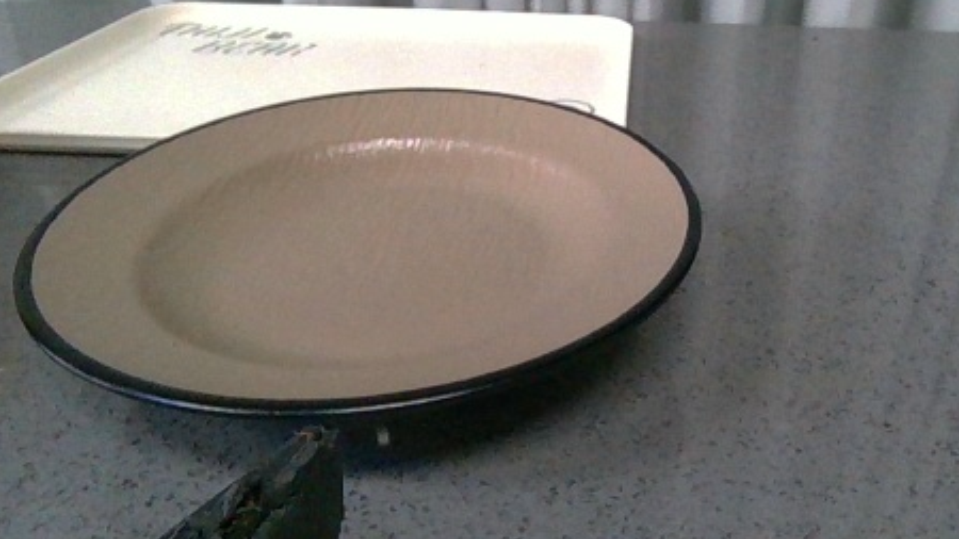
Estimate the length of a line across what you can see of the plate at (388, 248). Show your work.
True size ≈ 21.5 cm
Edge pixels: (16, 275), (696, 229)
Size in the image = sqrt((696 - 16)^2 + (275 - 229)^2) = 682 px
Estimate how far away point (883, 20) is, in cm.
74.8
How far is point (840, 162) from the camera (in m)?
0.476
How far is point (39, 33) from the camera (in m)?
0.684
